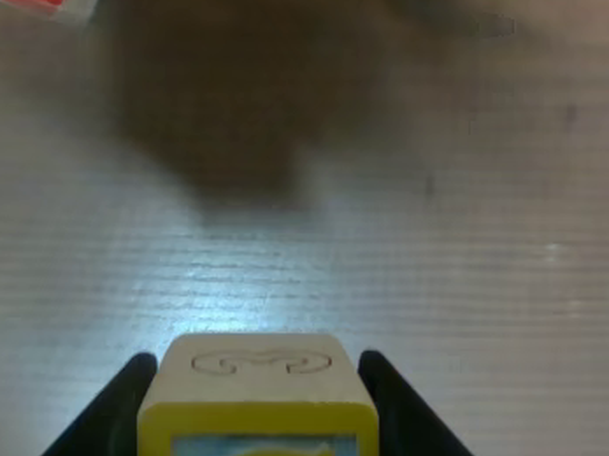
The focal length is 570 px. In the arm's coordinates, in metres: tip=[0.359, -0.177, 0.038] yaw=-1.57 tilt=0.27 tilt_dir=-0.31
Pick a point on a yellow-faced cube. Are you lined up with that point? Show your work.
Yellow-faced cube: pixel (257, 414)
Spot straight below the gripper: (228, 282)
Gap right in the picture ≈ 0.000 m
Gap up in the picture ≈ 0.011 m (measured in the arm's xy plane; from this camera angle, the point appears below the landing spot)
Picture right, in the arm's axes = (cos(yaw), sin(yaw)) = (cos(-1.57), sin(-1.57)) = (0.001, -1.000)
Picture up, in the arm's axes = (-sin(yaw), cos(yaw)) = (1.000, 0.001)
Move = gap right × picture right + gap up × picture up = 0.000 × (0.001, -1.000) + 0.011 × (1.000, 0.001) = (0.011, 0.000) m
Target = tip + move = (0.359, -0.177) + (0.011, 0.000) = (0.370, -0.177) m
Distance to move = √(0.011² + 0.000²) = 0.011 m
Lined up (within 0.02 m)? 0.011 < 0.02, so yes
